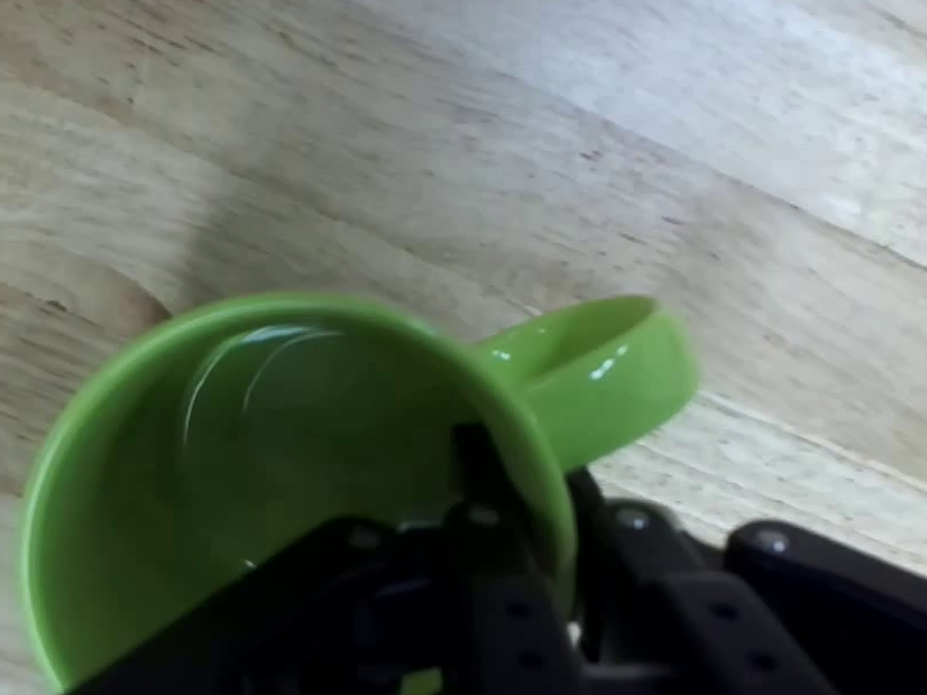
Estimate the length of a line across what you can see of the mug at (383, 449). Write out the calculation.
Actual size ~ 11.8 cm
Endpoints: (23, 518), (694, 391)
Size in pixels = sqrt((694 - 23)**2 + (518 - 391)**2) = 683 px
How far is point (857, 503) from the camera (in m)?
0.23
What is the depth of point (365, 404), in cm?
21.1
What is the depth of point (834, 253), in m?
0.22
